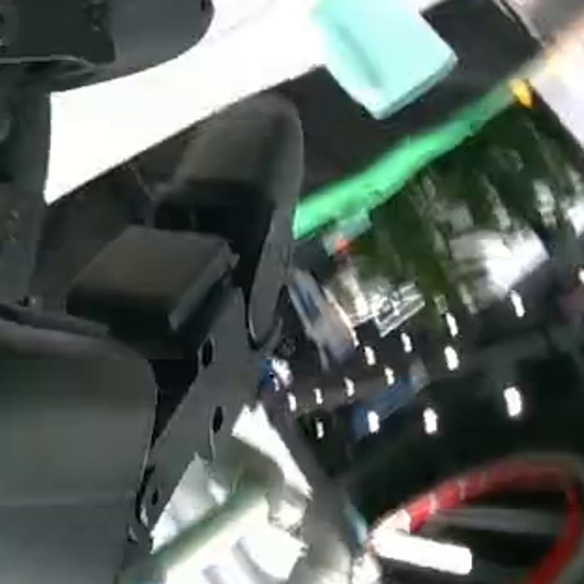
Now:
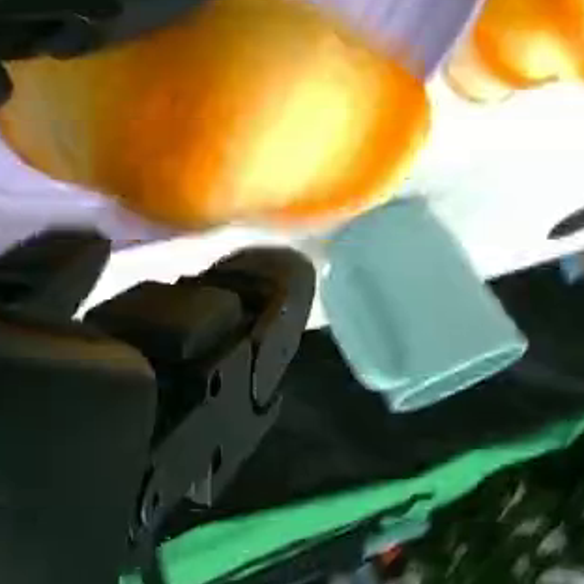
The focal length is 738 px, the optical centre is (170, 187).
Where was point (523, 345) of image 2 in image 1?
[454, 60]
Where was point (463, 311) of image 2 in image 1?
[413, 44]
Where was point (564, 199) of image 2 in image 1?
out of view
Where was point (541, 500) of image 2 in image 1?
[446, 184]
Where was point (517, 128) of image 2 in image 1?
out of view
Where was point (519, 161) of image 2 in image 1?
out of view
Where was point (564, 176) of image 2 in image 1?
out of view
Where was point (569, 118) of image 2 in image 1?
out of view
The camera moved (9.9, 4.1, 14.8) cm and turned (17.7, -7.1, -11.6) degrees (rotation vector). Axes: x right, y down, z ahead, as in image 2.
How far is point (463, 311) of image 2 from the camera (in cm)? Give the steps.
In image 1: (413, 44)
Lens distortion: small
Corrected for the turn = (413, 44) rotated by (-17.7, 7.1, 11.6) degrees = (521, 336)
Disparity in x = 521 - 463 = 58 px
Pixels from centre = 521 - 170 = 351 px
Depth = (focal length * move right - pixels from centre * move ahead) / disparity = (738 * 9.9 - 351 * 14.8) / 58 = (7306.2 - 5194.8) / 58 = 2111.4 / 58 = 36.4 cm
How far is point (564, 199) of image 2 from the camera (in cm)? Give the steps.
In image 1: out of view, so can't triangulate
Depth ~ 49.8 cm
